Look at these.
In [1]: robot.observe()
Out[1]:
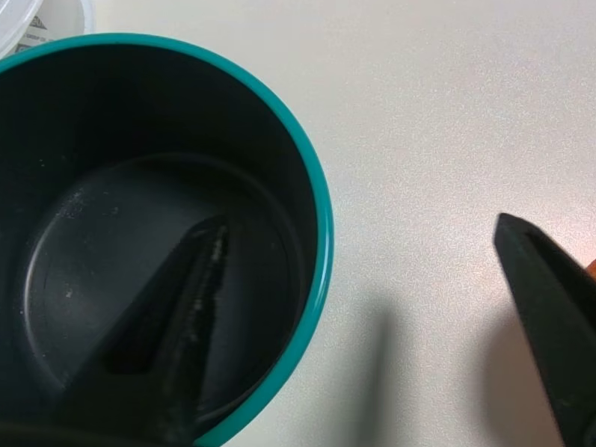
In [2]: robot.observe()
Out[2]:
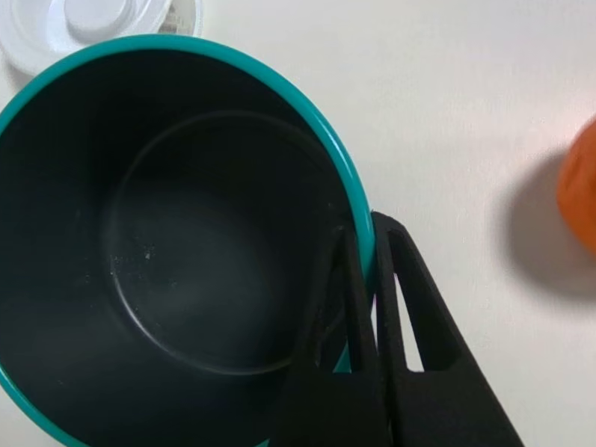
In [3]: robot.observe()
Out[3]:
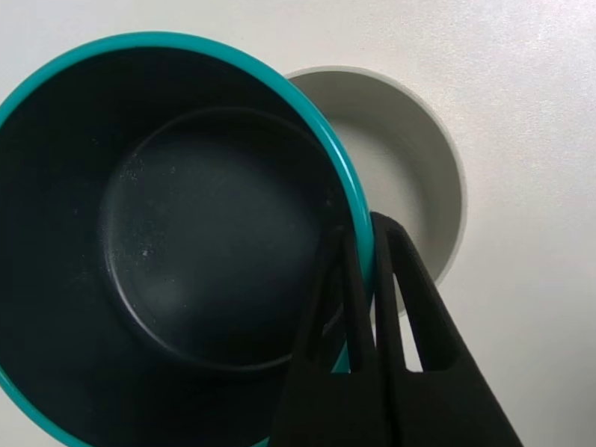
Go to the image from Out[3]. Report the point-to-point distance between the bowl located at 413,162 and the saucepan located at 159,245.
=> About 133 mm
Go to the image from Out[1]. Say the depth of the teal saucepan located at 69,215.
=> About 179 mm
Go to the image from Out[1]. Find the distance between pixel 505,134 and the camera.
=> About 188 mm
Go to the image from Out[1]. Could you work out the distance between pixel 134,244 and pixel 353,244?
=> About 79 mm
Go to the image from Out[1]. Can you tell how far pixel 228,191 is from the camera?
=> About 181 mm
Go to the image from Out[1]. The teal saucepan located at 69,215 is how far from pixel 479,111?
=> About 162 mm
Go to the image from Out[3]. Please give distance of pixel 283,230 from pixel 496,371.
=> About 159 mm
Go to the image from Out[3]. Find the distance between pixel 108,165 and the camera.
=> About 177 mm
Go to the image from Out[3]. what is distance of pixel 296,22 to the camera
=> About 252 mm
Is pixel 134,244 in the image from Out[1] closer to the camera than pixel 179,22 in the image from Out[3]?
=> Yes
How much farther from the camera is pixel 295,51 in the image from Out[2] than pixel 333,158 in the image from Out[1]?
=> 74 mm
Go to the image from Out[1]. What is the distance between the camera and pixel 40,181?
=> About 165 mm
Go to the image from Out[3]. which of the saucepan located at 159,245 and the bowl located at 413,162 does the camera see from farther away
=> The bowl
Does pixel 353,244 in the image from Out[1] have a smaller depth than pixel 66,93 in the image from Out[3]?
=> No
